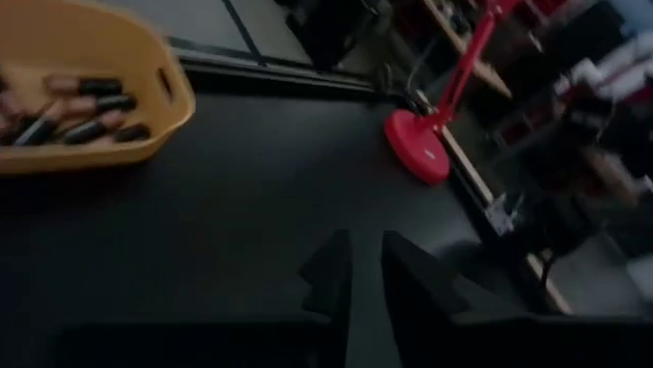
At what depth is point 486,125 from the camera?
350.9 cm

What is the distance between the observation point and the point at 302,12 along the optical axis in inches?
97.00

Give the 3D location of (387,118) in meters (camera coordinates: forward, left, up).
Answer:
(0.601, -0.109, 0.117)

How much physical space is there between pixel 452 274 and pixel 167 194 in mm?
241

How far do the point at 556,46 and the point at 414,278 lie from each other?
390.0cm

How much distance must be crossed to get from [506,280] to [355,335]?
1.282 feet

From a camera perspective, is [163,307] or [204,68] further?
[204,68]

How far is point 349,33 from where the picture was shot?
231.1cm

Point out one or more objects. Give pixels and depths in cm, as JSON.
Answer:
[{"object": "batteries", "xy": [85, 105], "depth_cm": 24.0}]

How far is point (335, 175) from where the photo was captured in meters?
0.414

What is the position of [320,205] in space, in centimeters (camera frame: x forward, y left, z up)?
(36.7, 0.6, -2.4)

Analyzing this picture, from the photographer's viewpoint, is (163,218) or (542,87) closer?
(163,218)

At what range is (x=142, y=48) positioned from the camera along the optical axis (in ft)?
0.847

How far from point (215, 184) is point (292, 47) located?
91.16 inches

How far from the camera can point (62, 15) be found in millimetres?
224

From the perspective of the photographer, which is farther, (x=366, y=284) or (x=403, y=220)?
(x=403, y=220)

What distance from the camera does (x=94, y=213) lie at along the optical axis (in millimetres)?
220

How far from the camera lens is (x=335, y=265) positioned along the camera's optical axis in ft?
0.252
